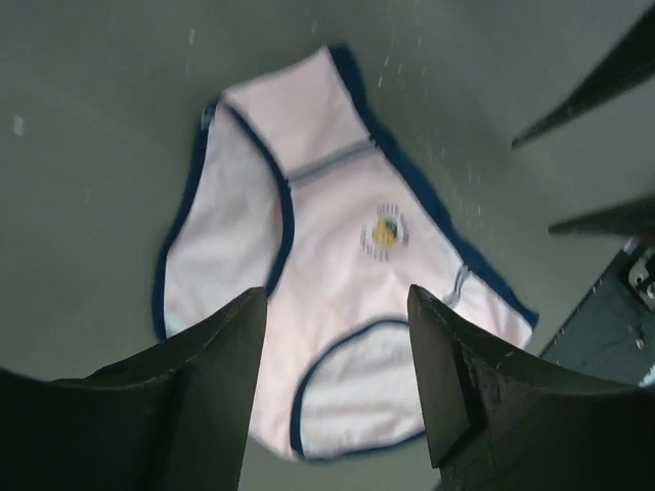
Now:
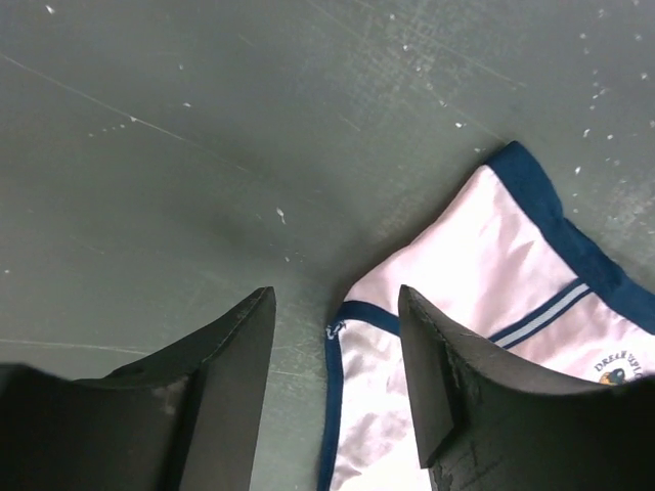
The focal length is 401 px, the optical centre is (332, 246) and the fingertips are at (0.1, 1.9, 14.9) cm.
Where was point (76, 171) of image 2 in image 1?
out of view
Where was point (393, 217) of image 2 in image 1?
[263, 49]
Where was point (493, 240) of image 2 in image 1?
[323, 99]
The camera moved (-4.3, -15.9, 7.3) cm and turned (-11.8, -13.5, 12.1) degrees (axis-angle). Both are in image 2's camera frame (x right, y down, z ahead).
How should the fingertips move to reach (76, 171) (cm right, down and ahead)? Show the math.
Match in image 1: out of view, so can't triangulate
Depth by eye ≈ 15.1 cm
Right of the camera ≈ -9.8 cm
Down from the camera ≈ -2.9 cm
Offset = (right, down, depth) − fingertips = (-9.8, -2.9, 15.1) − (0.1, 1.9, 14.9) = (-9.9, -4.8, 0.2) cm
Between the fingers? no
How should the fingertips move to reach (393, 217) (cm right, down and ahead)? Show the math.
Match in image 1: (263, 49)
Lens distortion: small
With the camera's turn undone = (263, 49) rotated by (11.8, 13.5, -12.1) degrees = (302, -47)
Parallax in y = -47 − 217 = -264 px
Pixels from centre = -47 − 246 = -293 px
Depth = (focal length × move down − pixels from centre × move ahead) ÷ parallax = (401 × (-15.9) − (-293) × 7.3) ÷ (-264) = (-6375.9 − (-2138.9)) ÷ (-264) = -4237 ÷ (-264) = 16.0 cm
Right of the camera = (x − centre x) × depth ÷ focal length = (393 − 332) × 16.0 ÷ 401 = 2.4 cm
Down from the camera = (y − centre y) × depth ÷ focal length = (217 − 246) × 16.0 ÷ 401 = -1.2 cm
Offset = (right, down, depth) − fingertips = (2.4, -1.2, 16.0) − (0.1, 1.9, 14.9) = (2.3, -3.1, 1.1) cm
Between the fingers? no
